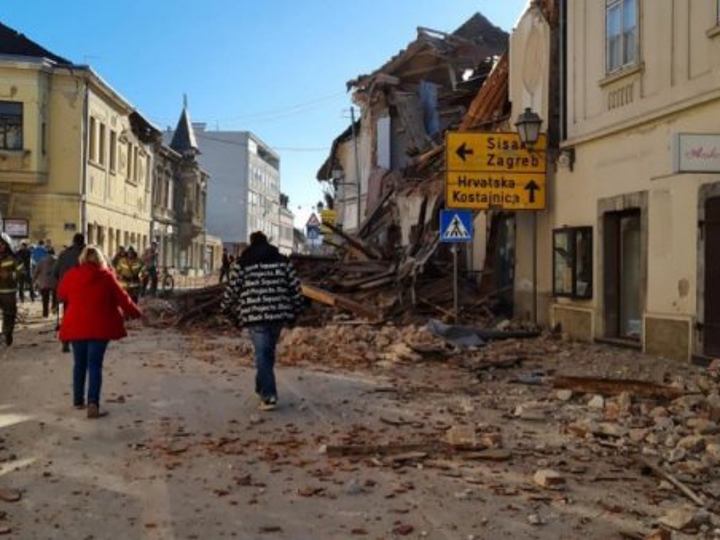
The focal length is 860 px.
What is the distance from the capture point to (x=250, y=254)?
354 inches

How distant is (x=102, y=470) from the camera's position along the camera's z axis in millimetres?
6262

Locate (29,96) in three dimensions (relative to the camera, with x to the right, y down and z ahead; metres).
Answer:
(-13.72, -7.21, 35.56)

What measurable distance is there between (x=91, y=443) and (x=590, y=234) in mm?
9794

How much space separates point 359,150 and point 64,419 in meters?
32.6

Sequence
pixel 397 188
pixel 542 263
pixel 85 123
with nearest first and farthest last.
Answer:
pixel 542 263
pixel 397 188
pixel 85 123

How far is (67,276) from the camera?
8800 mm

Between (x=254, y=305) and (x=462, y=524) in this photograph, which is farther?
(x=254, y=305)

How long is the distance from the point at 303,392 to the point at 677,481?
487 cm

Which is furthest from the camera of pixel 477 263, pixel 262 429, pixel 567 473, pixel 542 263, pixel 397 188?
pixel 397 188

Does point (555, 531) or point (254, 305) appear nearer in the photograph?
point (555, 531)

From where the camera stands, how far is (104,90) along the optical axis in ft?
129

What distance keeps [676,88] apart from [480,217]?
8.22 m

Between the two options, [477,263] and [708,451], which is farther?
[477,263]

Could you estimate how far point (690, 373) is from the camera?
10.6 meters

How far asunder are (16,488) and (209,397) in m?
3.82

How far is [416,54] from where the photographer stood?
34.3 metres

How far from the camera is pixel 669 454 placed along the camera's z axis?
22.2ft

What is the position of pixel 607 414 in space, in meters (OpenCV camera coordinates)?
(2.39, 1.40, 8.42)

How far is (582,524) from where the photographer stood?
5.12 m

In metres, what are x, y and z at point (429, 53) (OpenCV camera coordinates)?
(2.71, -8.48, 33.93)

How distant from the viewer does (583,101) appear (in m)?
14.8

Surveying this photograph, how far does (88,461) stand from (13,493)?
0.96 meters
